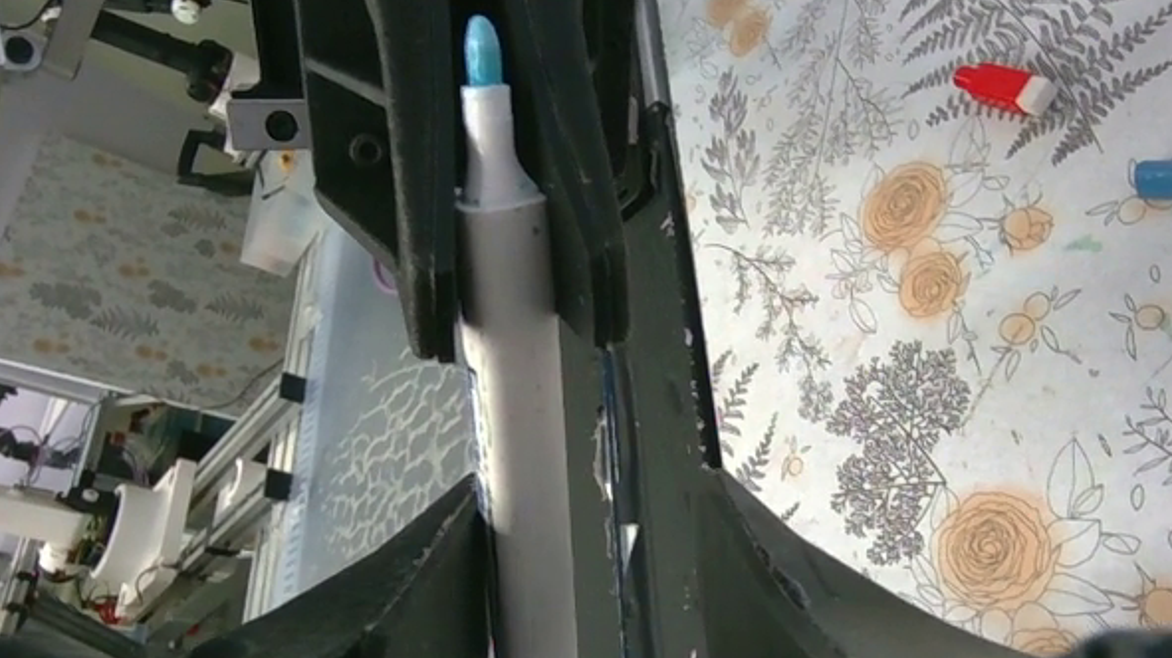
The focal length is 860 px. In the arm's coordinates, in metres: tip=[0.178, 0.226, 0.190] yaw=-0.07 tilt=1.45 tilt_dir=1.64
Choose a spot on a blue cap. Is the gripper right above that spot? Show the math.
Blue cap: pixel (1165, 179)
Going straight down, the gripper lands at: (1070, 635)
Offset right in the picture ≈ 0.068 m
Offset up in the picture ≈ 0.128 m
Picture right, in the arm's axes = (cos(yaw), sin(yaw)) = (cos(-0.07), sin(-0.07)) = (0.998, -0.070)
Picture up, in the arm's axes = (-sin(yaw), cos(yaw)) = (0.070, 0.998)
Move = offset right × picture right + offset up × picture up = 0.068 × (0.998, -0.070) + 0.128 × (0.070, 0.998) = (0.077, 0.123) m
New position = tip + move = (0.178, 0.226) + (0.077, 0.123) = (0.255, 0.349) m
Distance to move = √(0.077² + 0.123²) = 0.145 m
Lined up (within 0.02 m)? 0.145 ≥ 0.02, so no
